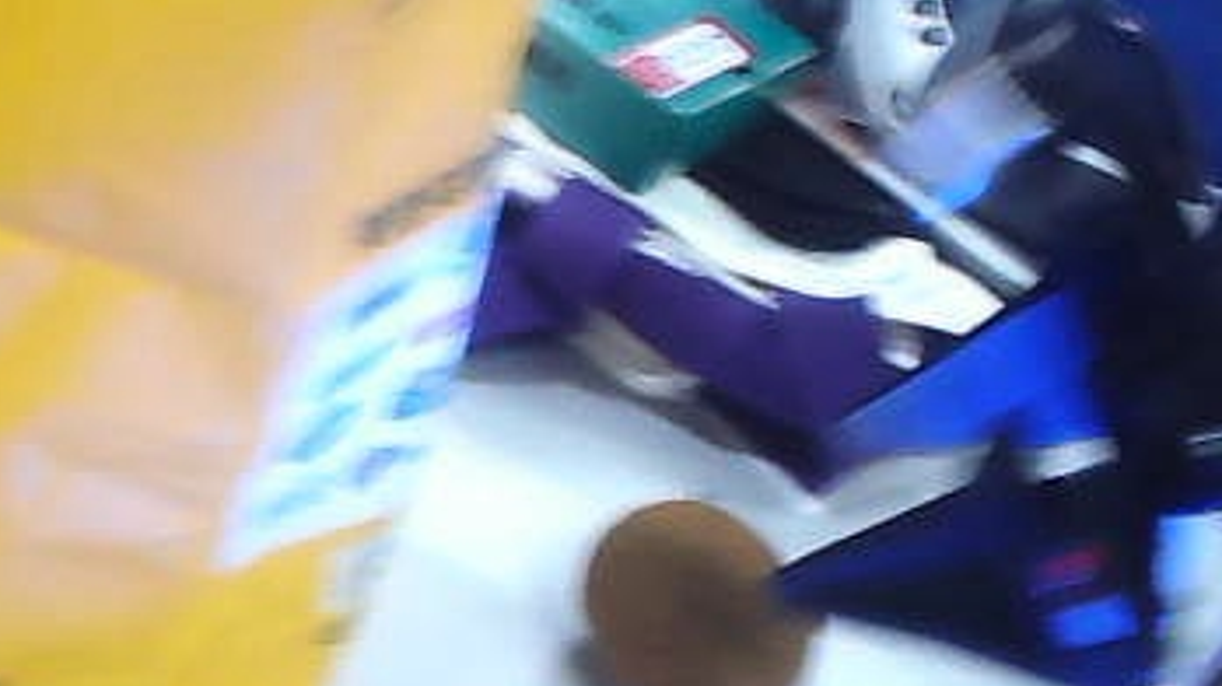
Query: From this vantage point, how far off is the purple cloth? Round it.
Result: 21 inches
